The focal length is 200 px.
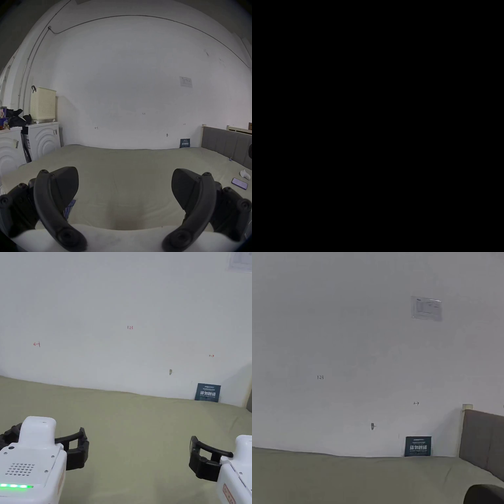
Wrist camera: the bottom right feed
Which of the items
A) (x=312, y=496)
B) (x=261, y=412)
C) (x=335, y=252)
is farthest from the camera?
(x=335, y=252)

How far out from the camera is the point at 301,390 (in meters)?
1.157

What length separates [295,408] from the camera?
1.144 metres

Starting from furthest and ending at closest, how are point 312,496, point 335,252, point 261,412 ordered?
point 335,252
point 261,412
point 312,496

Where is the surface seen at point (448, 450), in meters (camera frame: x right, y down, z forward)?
(0.495, 0.490, 1.261)

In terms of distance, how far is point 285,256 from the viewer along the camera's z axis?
1.184m

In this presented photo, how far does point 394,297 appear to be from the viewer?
4.142ft

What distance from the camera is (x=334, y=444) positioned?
3.813ft

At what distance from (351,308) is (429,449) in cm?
104.5

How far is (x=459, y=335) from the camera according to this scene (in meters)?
1.319

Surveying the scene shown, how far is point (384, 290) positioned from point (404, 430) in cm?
91.8

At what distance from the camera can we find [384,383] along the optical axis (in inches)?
48.38

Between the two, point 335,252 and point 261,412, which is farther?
point 335,252

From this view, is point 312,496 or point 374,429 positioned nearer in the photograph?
point 312,496

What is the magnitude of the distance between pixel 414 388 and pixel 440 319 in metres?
0.510

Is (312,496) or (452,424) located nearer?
(312,496)

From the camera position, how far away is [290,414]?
1137 millimetres

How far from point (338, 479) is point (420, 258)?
150.8 cm

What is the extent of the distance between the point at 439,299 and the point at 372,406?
2.856ft

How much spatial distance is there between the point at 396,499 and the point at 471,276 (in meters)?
1.588

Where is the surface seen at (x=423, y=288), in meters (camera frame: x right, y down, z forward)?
(0.329, -0.625, 1.294)

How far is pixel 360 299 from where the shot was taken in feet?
4.045

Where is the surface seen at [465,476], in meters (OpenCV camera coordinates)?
(0.435, 0.467, 0.835)
